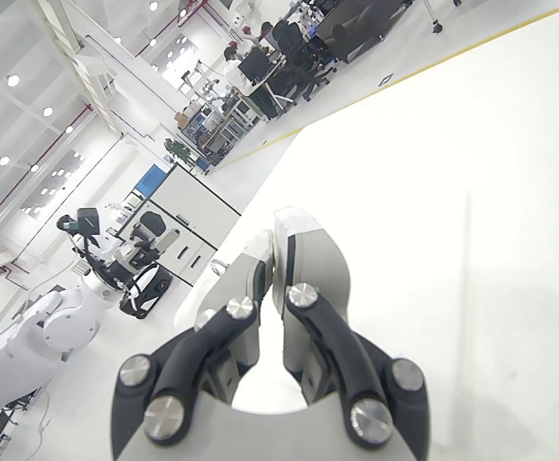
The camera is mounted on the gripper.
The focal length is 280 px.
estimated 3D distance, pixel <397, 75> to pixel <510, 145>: 8.8 ft
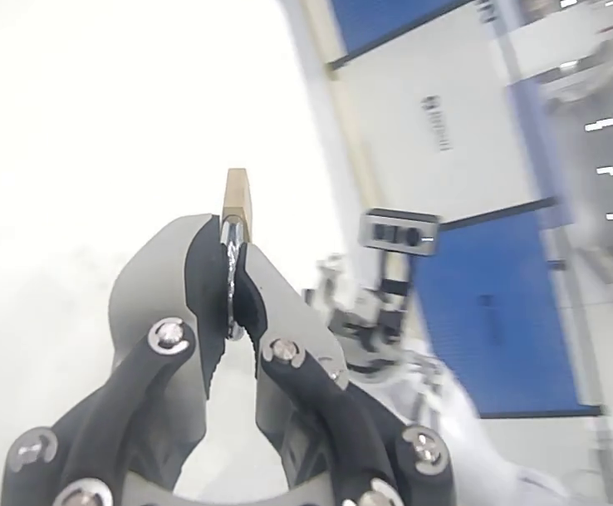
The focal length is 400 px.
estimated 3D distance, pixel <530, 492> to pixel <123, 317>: 2.0 ft
